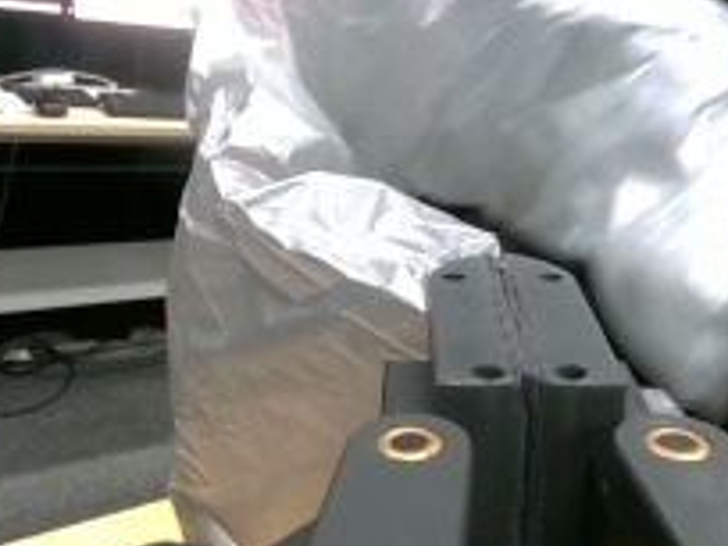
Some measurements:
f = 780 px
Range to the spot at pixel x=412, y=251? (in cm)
Its depth is about 14.0 centimeters.

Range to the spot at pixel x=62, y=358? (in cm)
Its depth is about 210.9 centimeters.

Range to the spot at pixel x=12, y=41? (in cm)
Its depth is about 183.3 centimeters.

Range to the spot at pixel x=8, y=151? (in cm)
Its depth is about 186.2 centimeters.

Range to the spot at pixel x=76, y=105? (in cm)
Its depth is about 151.5 centimeters.

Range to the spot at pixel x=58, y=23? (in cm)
Its depth is about 186.7 centimeters.

